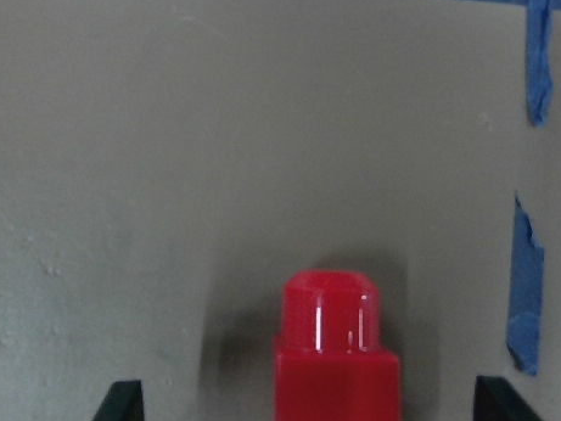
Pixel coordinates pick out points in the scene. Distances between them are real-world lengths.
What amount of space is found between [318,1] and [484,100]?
61 mm

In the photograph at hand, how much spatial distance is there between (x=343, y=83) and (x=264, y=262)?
0.061 m

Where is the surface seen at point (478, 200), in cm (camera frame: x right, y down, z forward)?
(6.2, -0.3, 17.8)

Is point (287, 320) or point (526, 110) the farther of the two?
point (526, 110)

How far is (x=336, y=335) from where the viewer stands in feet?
0.486

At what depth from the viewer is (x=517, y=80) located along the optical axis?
18.0 centimetres

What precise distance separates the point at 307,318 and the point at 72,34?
11.2 cm

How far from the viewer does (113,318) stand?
17.2 cm

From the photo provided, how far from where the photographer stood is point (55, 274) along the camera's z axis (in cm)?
17.1

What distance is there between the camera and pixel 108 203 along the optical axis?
173 millimetres

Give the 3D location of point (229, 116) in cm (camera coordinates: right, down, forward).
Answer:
(-1.6, -2.9, 17.5)

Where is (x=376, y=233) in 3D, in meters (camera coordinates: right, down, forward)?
(0.030, 0.007, 0.176)

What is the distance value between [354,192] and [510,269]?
0.176 feet

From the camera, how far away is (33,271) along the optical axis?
0.171 metres

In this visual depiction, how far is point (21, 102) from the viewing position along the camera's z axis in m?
0.172

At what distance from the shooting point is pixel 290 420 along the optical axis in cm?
14.2

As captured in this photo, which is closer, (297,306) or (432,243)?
(297,306)

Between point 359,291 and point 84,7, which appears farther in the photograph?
point 84,7

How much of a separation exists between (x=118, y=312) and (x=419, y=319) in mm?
92

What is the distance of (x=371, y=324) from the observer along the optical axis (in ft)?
0.501
